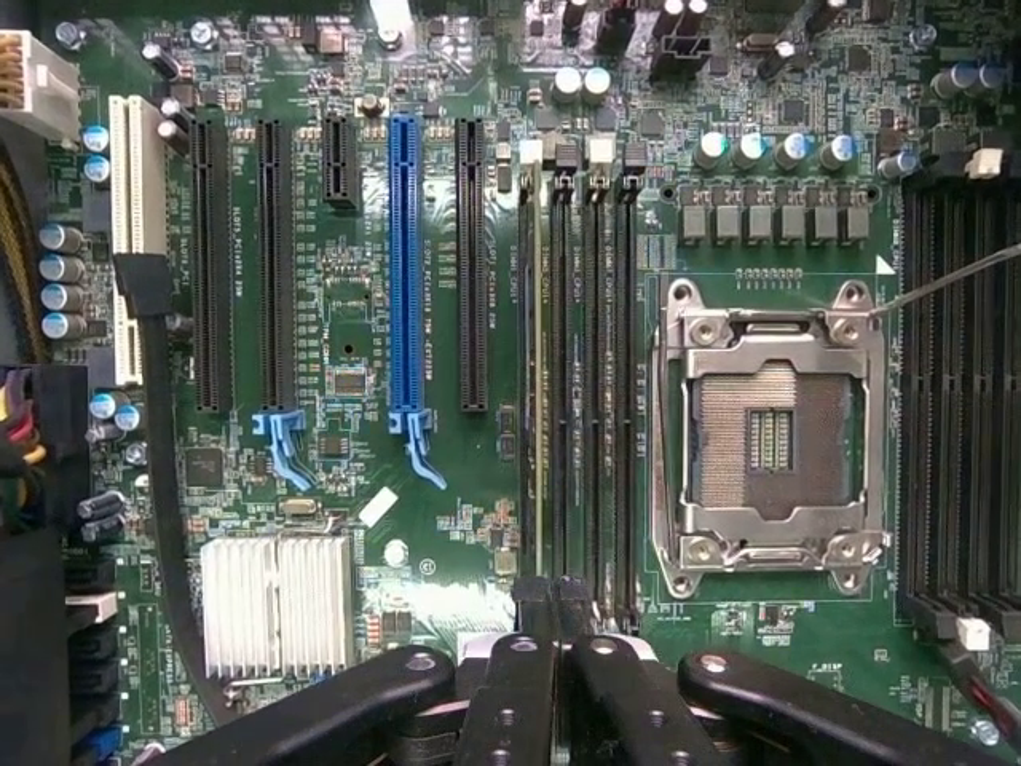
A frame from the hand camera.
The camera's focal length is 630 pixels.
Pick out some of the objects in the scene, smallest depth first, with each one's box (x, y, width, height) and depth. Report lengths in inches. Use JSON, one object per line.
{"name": "black flat cable", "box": [113, 254, 125, 471], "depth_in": 7.1}
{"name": "cylindrical capacitor", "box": [140, 41, 40, 39], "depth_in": 7.4}
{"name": "blue PCIe slot", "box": [389, 115, 58, 373], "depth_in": 7.5}
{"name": "cylindrical capacitor", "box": [756, 40, 40, 40], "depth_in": 7.5}
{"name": "black PCIe slot", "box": [190, 118, 43, 295], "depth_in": 7.5}
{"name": "black PCIe slot", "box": [257, 120, 40, 290], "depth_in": 7.5}
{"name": "cylindrical capacitor", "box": [38, 223, 45, 31], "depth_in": 7.6}
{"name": "cylindrical capacitor", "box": [38, 254, 48, 30], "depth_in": 7.6}
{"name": "cylindrical capacitor", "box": [41, 313, 47, 27], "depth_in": 7.6}
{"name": "cylindrical capacitor", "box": [40, 282, 45, 31], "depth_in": 7.6}
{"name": "cylindrical capacitor", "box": [584, 67, 27, 38], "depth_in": 7.6}
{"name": "cylindrical capacitor", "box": [552, 67, 30, 37], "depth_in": 7.6}
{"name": "cylindrical capacitor", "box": [692, 131, 35, 40], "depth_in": 7.6}
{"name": "cylindrical capacitor", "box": [818, 134, 37, 38], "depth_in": 7.7}
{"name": "cylindrical capacitor", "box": [930, 62, 48, 37], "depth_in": 7.7}
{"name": "black PCIe slot", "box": [455, 118, 33, 295], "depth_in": 7.8}
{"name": "cylindrical capacitor", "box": [77, 490, 49, 30], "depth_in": 7.8}
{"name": "silver CPU socket", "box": [651, 279, 238, 319], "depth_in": 8.0}

